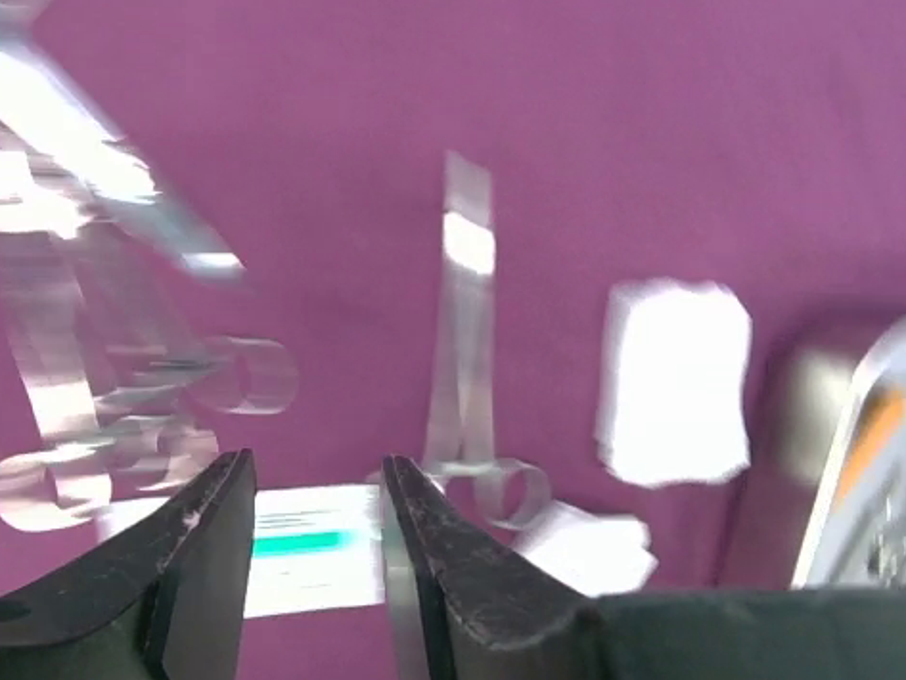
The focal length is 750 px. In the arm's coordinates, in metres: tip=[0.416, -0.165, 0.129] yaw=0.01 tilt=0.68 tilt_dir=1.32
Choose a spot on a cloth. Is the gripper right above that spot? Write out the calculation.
Cloth: at (698, 98)
Where the gripper would land: (260, 358)
Error right in the picture ≈ 0.158 m
Error up in the picture ≈ 0.087 m
Picture right, in the arm's axes = (cos(yaw), sin(yaw)) = (cos(0.01), sin(0.01)) = (1.000, 0.010)
Picture up, in the arm's axes = (-sin(yaw), cos(yaw)) = (-0.010, 1.000)
Move = error right × picture right + error up × picture up = 0.158 × (1.000, 0.010) + 0.087 × (-0.010, 1.000) = (0.157, 0.089) m
Target = tip + move = (0.416, -0.165) + (0.157, 0.089) = (0.573, -0.076) m
Distance to move = √(0.157² + 0.089²) = 0.180 m
Lined up (within 0.02 m)? 0.180 ≥ 0.02, so no
